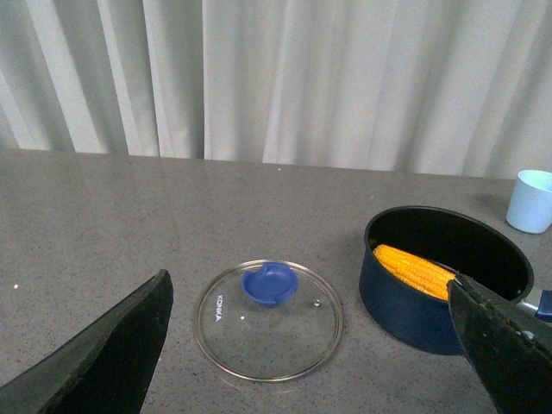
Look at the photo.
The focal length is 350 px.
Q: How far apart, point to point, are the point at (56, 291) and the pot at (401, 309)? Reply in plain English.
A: As the crow flies, the point at (56, 291) to the pot at (401, 309) is 40.5 cm.
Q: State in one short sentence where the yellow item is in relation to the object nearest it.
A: The yellow corn cob is inside the dark blue pot.
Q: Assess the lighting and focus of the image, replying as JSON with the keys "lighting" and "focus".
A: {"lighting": "soft and even", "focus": "mostly sharp"}
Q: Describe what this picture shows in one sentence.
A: Between two dark gripper fingers, a grey speckled tabletop holds a dark blue pot with a corn cob inside, a glass lid with a blue knob and a pale blue cup, with a white curtain behind.
